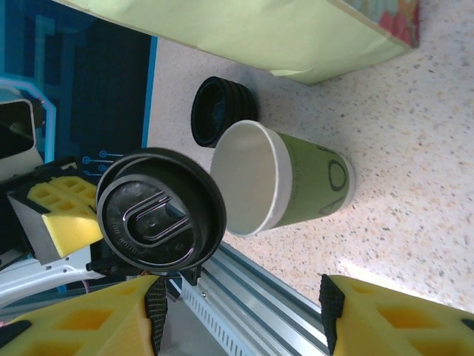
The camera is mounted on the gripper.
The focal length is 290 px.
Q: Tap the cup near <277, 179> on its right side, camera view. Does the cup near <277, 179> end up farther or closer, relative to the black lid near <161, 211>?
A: Closer
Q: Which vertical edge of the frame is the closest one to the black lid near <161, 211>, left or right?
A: Left
